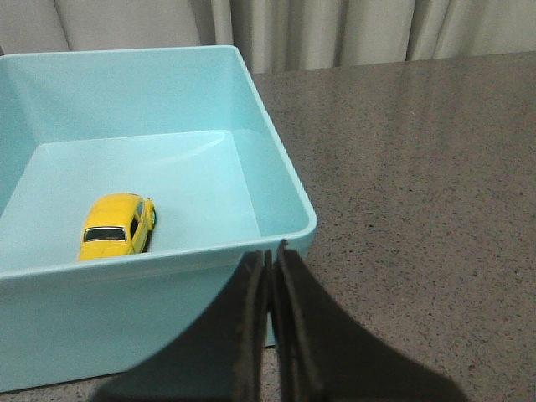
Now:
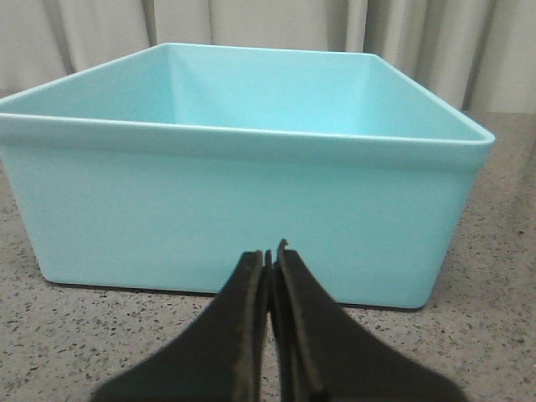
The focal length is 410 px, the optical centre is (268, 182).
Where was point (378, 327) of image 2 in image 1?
hidden
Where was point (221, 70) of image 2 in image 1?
[76, 78]
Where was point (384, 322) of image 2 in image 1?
hidden
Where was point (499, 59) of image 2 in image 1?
[362, 12]
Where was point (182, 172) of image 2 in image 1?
[33, 303]
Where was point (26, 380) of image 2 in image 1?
out of view
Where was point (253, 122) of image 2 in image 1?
[124, 125]
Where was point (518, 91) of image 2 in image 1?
[381, 42]
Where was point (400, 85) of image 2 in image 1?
[257, 106]
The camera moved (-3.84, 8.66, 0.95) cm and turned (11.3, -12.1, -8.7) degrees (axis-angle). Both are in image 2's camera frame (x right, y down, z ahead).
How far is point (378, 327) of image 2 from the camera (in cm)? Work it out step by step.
Match in image 1: hidden, so can't triangulate
Depth ≈ 21.4 cm
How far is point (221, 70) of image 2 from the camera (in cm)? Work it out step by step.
Match in image 1: (76, 78)
Lens distortion: small
With the camera's turn undone = (76, 78) rotated by (-11.3, 12.1, 8.7) degrees = (188, 146)
Disparity in y = 146 − 70 = 76 px
Pixels from centre = 146 − 182 = -36 px
Depth = (focal length × move down − pixels from centre × move ahead) / disparity = (410 × 8.66 − (-36) × 0.95) / 76 = (3550.6 − (-34.2)) / 76 = 3584.8 / 76 = 47.2 cm
